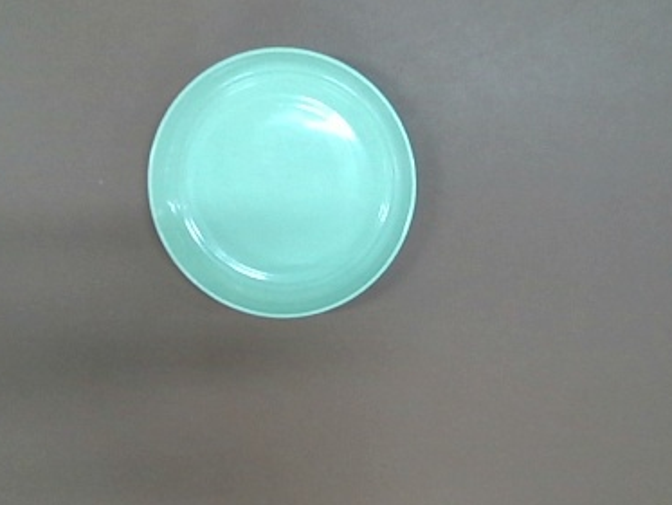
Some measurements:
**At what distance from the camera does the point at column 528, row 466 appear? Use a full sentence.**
The distance between the lens and the point at column 528, row 466 is 22.6 in.

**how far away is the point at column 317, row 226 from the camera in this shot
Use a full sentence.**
From the lens, the point at column 317, row 226 is about 21.4 in away.

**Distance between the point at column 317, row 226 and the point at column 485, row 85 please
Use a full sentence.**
A straight line from the point at column 317, row 226 to the point at column 485, row 85 would be 6.4 in long.

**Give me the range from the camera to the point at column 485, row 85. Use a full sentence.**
Seen from the camera, the point at column 485, row 85 lies at a depth of 20.8 in.

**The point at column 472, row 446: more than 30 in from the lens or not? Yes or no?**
No

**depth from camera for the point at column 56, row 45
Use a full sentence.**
The range from the camera to the point at column 56, row 45 is 20.8 in.

